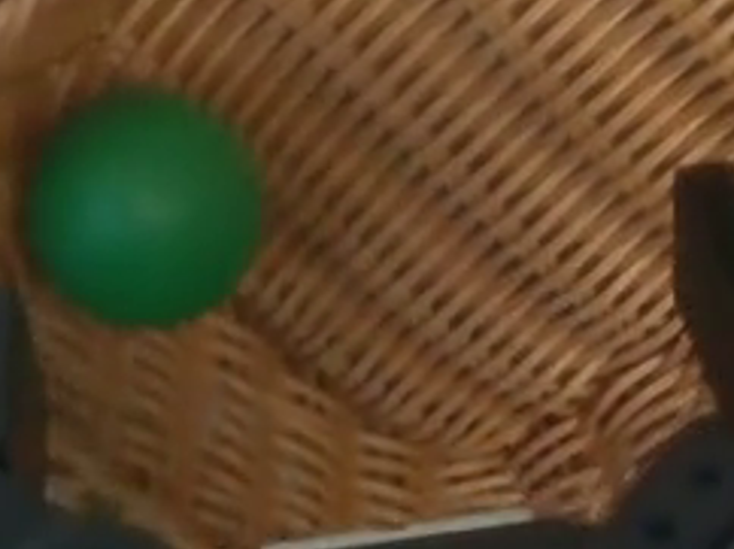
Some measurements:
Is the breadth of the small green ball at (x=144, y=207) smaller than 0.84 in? no
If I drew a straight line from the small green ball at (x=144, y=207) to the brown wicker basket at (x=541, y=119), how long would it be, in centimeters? 8.0 cm
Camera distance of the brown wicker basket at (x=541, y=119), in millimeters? 351 mm
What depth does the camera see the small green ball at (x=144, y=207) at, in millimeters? 334 mm
